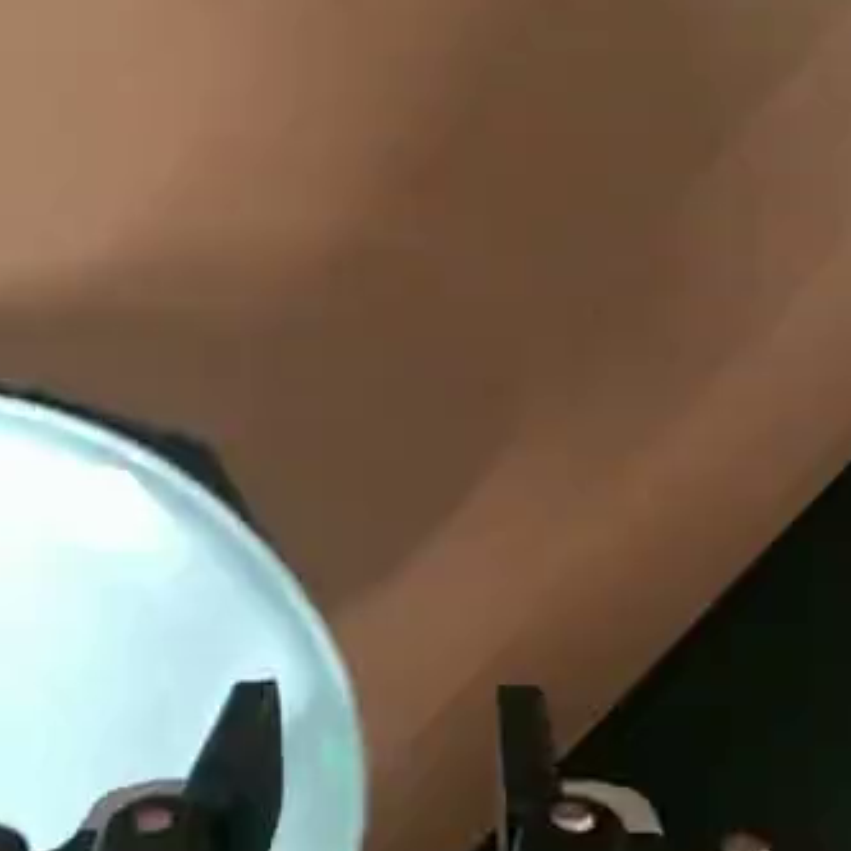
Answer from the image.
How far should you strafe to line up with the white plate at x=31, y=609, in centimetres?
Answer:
8.7 centimetres to the left
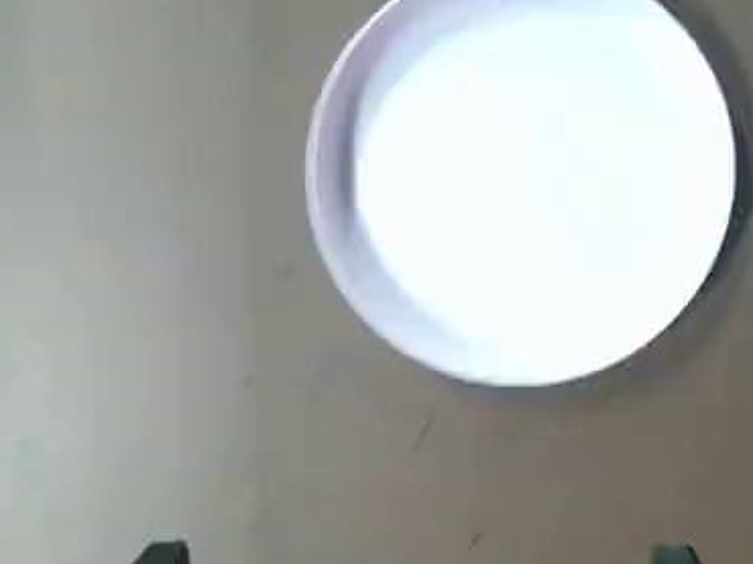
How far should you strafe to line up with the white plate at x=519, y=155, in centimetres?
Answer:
3.0 centimetres to the right
